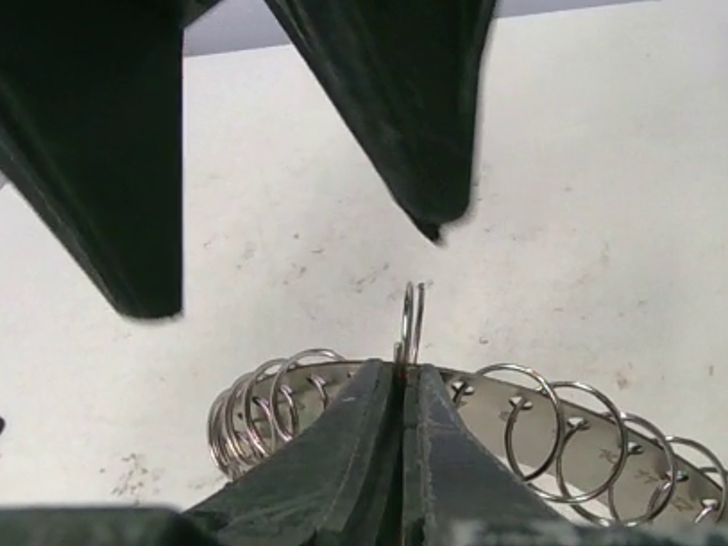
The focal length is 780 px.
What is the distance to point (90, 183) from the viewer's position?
0.17 metres

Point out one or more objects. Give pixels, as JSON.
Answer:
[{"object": "keyring", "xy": [551, 426]}]

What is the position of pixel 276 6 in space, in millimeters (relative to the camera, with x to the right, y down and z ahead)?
(-13, -39, 116)

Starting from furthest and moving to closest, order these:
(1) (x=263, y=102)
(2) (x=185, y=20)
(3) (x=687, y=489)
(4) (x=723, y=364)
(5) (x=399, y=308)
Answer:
(1) (x=263, y=102) > (5) (x=399, y=308) > (4) (x=723, y=364) > (3) (x=687, y=489) > (2) (x=185, y=20)

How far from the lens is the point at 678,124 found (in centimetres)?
51.7

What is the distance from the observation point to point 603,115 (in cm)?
55.2

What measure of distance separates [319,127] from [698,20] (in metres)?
0.33

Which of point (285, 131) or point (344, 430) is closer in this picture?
point (344, 430)

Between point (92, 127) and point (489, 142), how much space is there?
1.410 feet

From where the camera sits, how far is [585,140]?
536mm

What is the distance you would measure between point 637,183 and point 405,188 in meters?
0.41

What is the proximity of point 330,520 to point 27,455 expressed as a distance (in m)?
0.45

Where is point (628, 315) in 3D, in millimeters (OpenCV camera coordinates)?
(143, 23, 406)

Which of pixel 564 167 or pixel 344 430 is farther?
pixel 564 167

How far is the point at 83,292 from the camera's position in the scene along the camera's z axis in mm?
585

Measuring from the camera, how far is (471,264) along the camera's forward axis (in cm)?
47.7

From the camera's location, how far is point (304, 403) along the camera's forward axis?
1.364ft

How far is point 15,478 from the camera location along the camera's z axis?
0.46 meters
